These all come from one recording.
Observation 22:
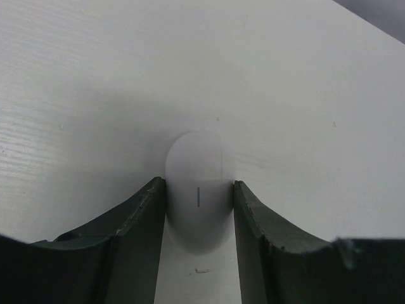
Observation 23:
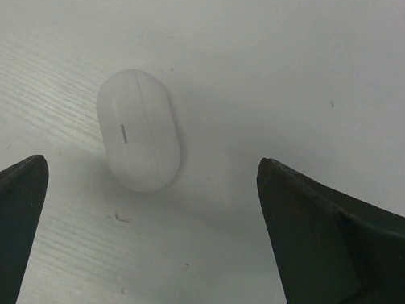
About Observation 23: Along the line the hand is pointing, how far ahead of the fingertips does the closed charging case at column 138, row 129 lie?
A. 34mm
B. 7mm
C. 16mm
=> A. 34mm
